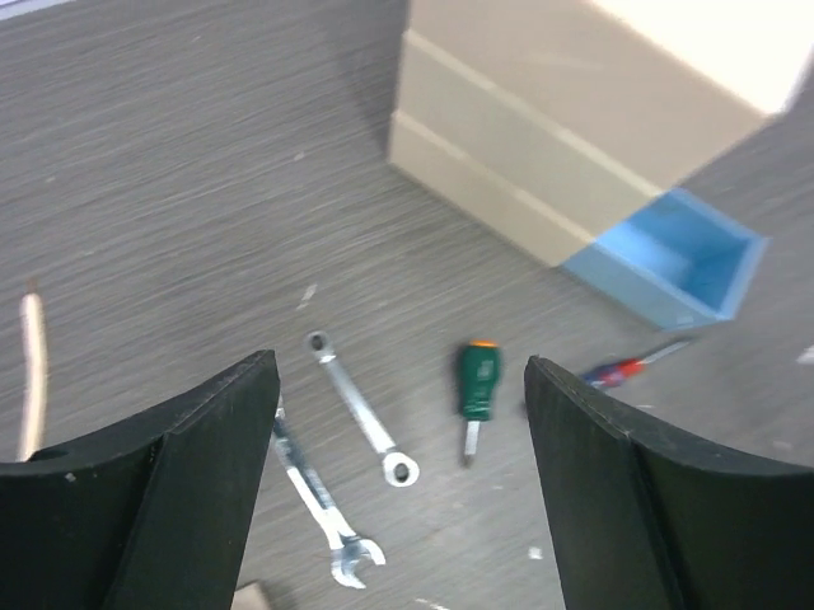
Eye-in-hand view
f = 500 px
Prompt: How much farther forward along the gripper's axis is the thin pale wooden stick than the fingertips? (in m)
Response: 0.152

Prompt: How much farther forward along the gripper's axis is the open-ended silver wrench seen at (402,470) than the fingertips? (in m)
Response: 0.065

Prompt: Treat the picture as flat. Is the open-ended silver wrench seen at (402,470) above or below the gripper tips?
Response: below

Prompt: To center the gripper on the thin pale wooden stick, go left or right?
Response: left

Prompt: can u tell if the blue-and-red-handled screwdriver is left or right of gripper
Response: right

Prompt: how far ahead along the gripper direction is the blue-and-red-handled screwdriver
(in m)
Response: 0.131

